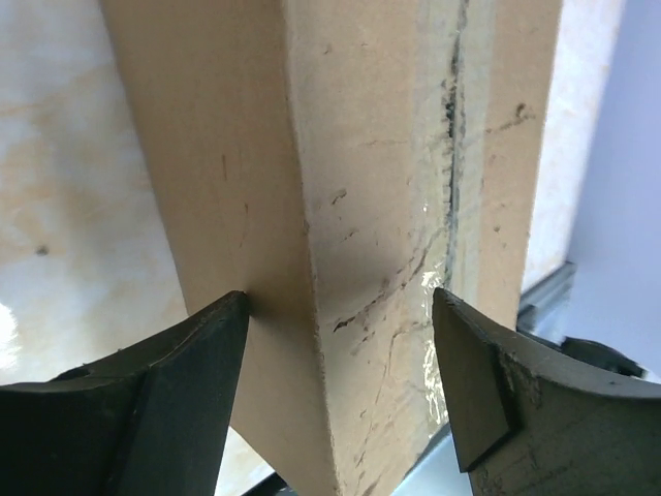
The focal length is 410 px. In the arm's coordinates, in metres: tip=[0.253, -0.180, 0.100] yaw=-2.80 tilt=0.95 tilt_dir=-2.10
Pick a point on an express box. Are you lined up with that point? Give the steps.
Express box: pixel (362, 207)
Where the gripper would land if lowered vertically: (338, 300)
Offset right in the image ≈ -0.007 m, after correcting for the viewing angle (in raw pixels, the point is right of the landing spot)
Offset up in the image ≈ 0.039 m
Image right, in the arm's axes = (cos(yaw), sin(yaw)) = (cos(-2.80), sin(-2.80)) = (-0.942, -0.335)
Image up, in the arm's axes = (-sin(yaw), cos(yaw)) = (0.335, -0.942)
Move = offset right × image right + offset up × image up = -0.007 × (-0.942, -0.335) + 0.039 × (0.335, -0.942) = (0.020, -0.034) m
Goal = tip + move = (0.253, -0.180) + (0.020, -0.034) = (0.273, -0.214) m
Distance to move = √(0.020² + (-0.034)²) = 0.039 m
Lined up (within 0.02 m)? 0.039 ≥ 0.02, so no
